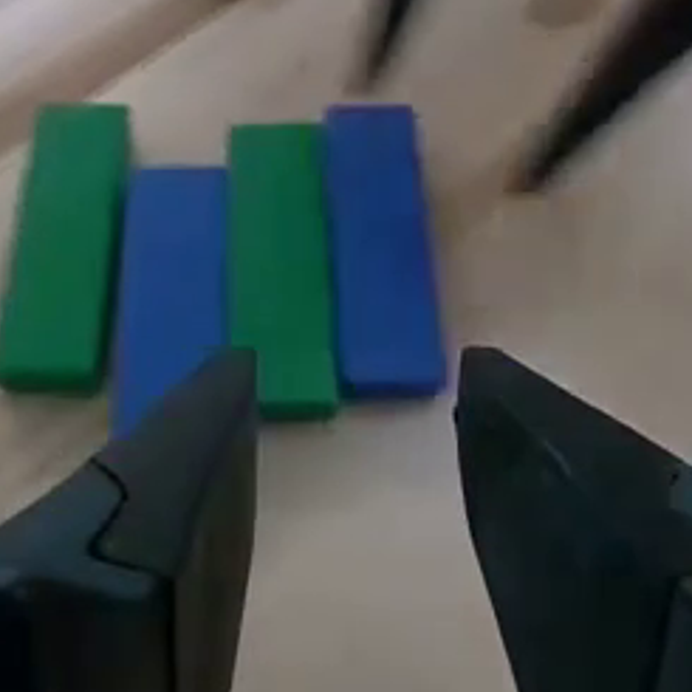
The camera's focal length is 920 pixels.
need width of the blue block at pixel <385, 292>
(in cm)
2.4
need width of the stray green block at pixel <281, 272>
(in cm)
2.4
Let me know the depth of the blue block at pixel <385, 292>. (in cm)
21.8
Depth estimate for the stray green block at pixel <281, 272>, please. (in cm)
21.9
